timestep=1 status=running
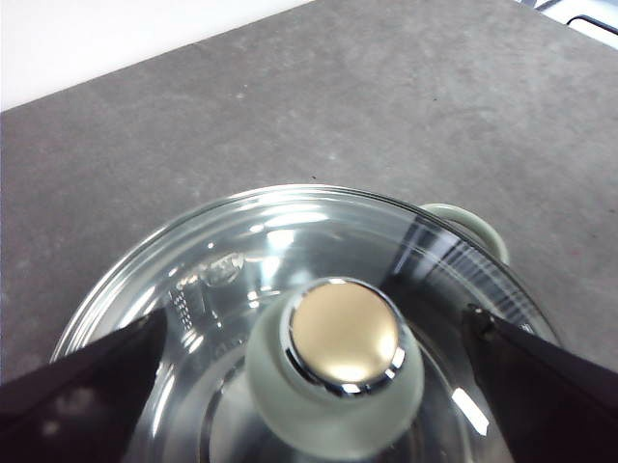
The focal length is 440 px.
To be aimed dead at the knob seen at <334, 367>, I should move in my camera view down.
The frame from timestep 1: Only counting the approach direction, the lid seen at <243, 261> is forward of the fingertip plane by 12.8 cm.
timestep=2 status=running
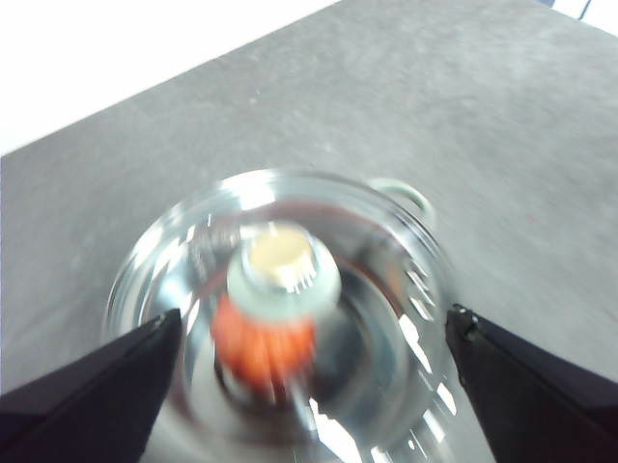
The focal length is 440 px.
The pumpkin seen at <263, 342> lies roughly 18.3 cm from the fingertips.
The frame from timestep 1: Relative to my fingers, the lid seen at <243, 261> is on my left.
